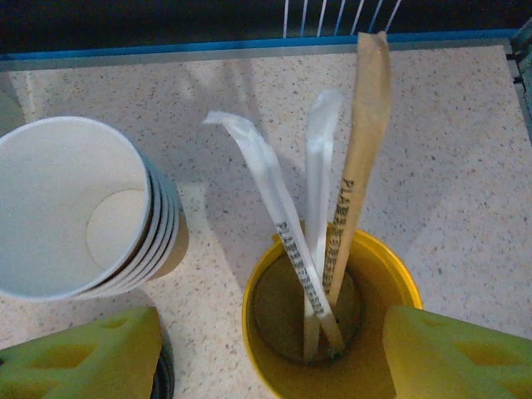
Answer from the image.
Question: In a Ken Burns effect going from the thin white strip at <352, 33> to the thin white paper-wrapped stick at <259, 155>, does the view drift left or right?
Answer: left

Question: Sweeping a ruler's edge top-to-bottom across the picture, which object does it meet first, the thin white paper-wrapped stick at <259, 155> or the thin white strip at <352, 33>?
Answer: the thin white strip

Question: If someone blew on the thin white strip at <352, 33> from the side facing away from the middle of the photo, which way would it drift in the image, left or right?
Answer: left

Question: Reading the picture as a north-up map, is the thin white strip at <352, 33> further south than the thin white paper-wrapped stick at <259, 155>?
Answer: no

